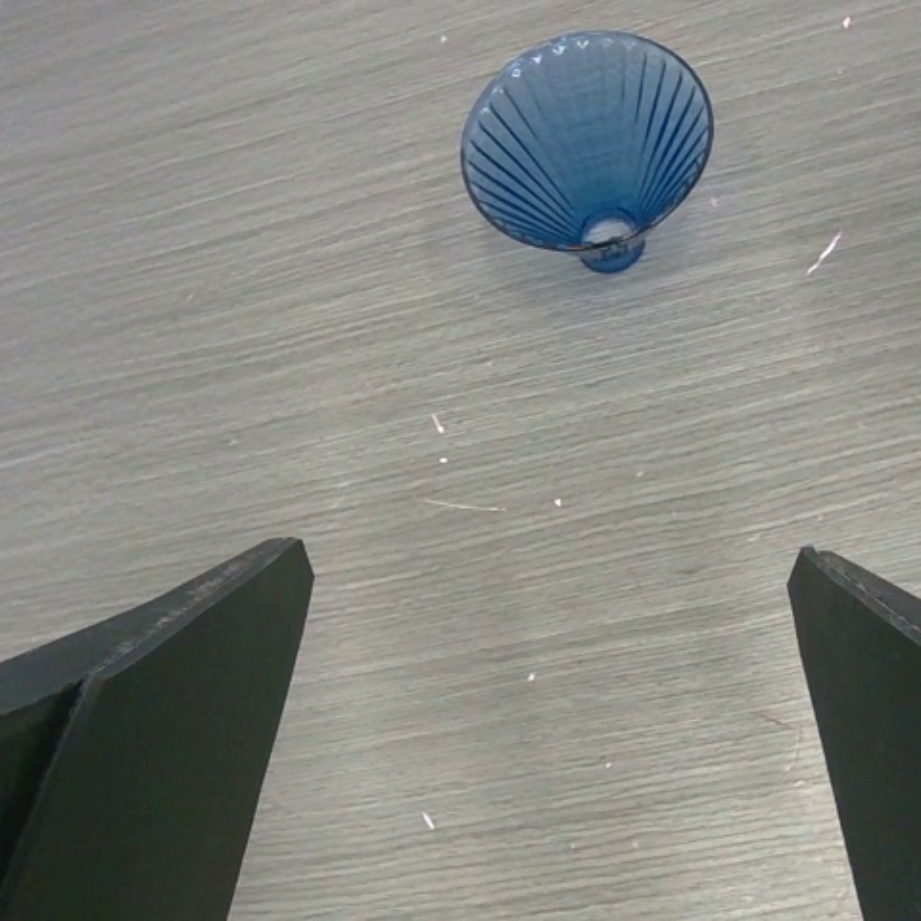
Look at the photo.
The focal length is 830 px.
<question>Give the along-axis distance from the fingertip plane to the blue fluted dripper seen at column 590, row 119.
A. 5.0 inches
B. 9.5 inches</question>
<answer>B. 9.5 inches</answer>
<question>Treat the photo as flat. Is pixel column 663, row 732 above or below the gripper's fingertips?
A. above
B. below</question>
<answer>B. below</answer>
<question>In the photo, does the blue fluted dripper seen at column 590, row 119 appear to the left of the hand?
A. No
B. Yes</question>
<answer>A. No</answer>
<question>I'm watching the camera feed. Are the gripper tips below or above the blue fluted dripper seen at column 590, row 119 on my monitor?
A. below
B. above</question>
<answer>A. below</answer>
